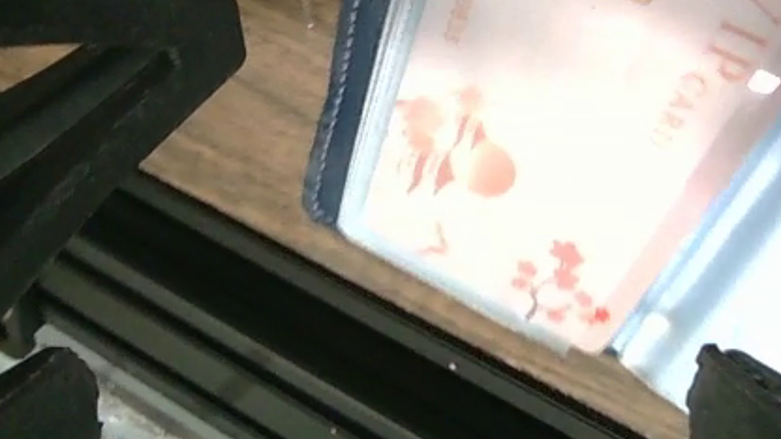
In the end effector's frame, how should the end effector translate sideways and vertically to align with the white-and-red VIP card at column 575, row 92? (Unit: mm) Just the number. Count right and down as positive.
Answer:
[29, -28]
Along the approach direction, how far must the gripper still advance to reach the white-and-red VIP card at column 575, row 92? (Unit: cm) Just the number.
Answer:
3.6
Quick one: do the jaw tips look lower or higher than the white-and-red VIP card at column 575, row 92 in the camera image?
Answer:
lower
